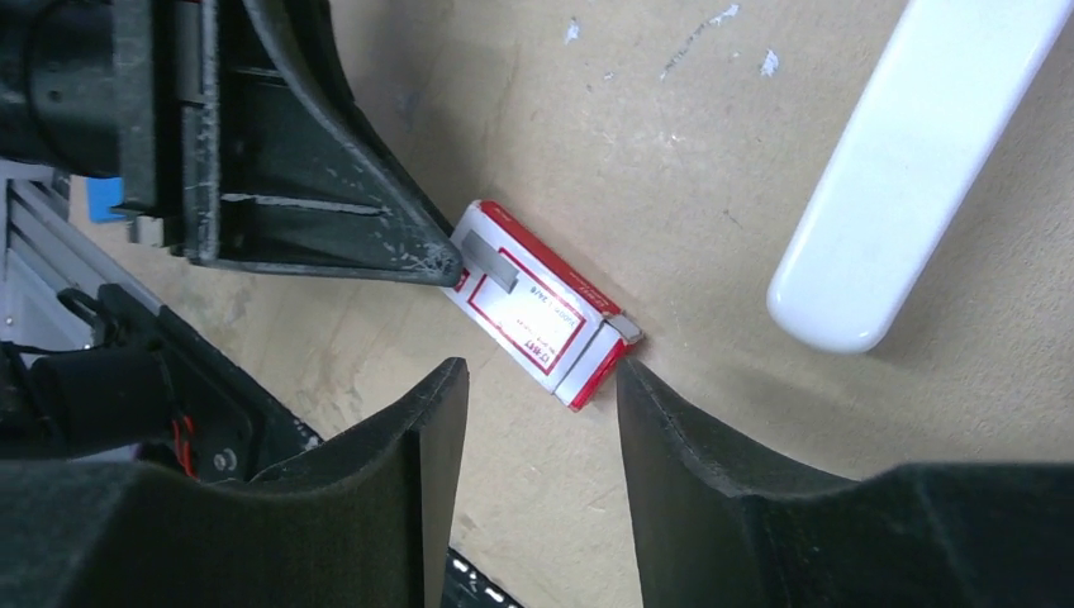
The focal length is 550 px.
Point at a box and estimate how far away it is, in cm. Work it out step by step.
Position in the image: (550, 317)
Edge pixels: (498, 340), (564, 261)
Apparent size = sqrt((564 - 498)**2 + (340 - 261)**2) = 103 px
Actual size ~ 3.8 cm
Distance from the camera = focal length * actual size / apparent size = 550 * 3.8 / 103 = 20.3 cm
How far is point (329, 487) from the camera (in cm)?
6.2
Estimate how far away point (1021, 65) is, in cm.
10.7
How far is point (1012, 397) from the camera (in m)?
0.143
